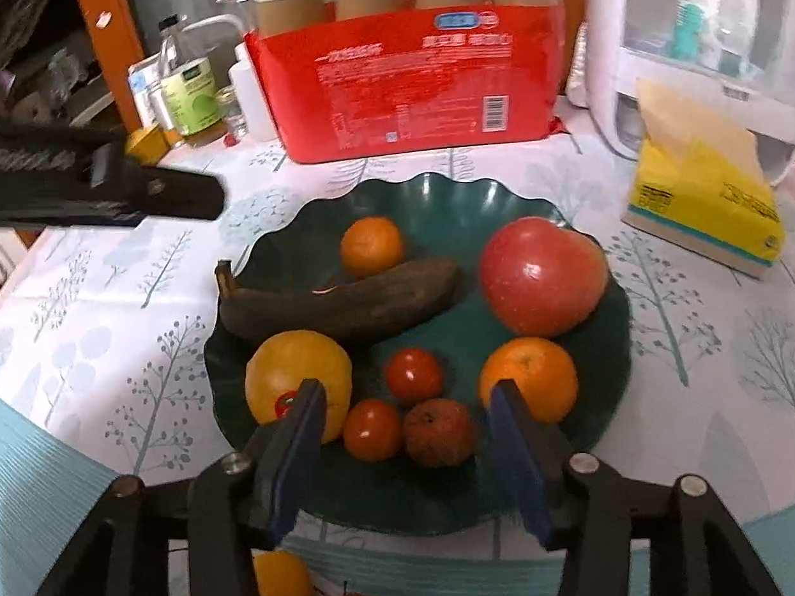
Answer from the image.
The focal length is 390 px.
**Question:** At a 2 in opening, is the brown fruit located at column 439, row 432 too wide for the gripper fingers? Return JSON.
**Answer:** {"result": false}

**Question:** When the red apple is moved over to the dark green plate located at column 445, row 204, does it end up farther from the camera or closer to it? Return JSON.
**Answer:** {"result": "farther"}

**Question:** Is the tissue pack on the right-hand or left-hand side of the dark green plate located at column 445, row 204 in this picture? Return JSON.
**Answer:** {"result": "right"}

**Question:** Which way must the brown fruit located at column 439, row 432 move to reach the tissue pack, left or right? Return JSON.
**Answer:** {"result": "right"}

